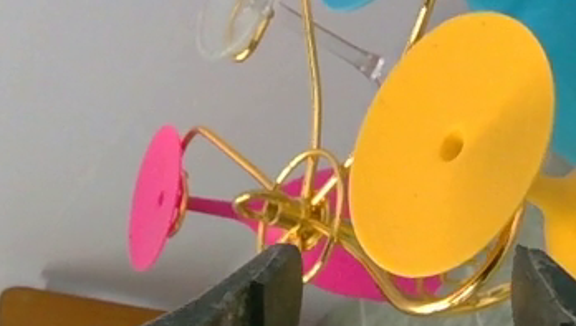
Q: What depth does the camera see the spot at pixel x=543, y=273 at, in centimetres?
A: 11.9
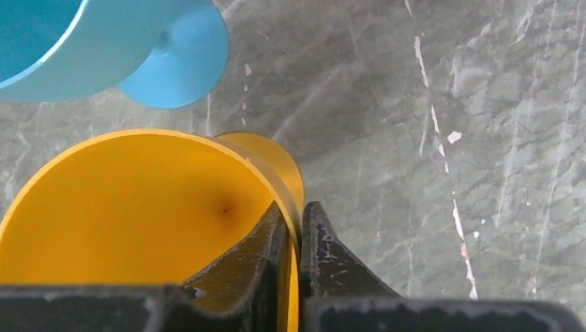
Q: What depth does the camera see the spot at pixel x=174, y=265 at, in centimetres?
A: 19.7
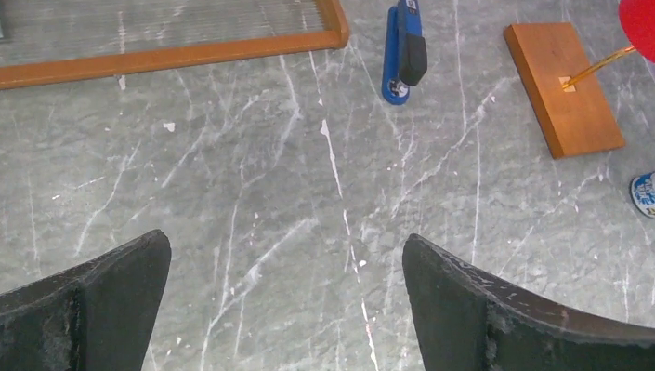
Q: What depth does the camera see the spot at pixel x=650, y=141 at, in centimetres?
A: 65.8
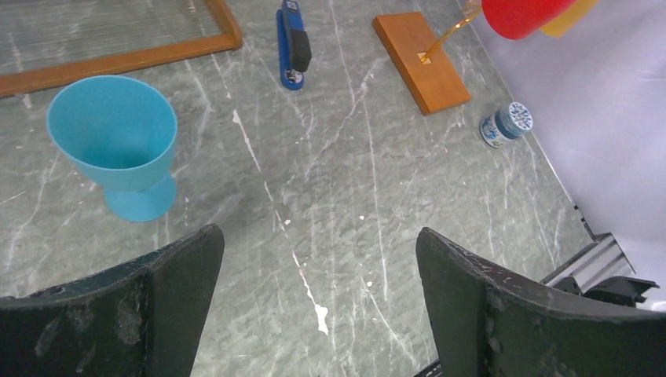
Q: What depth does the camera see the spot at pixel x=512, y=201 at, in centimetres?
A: 63.5
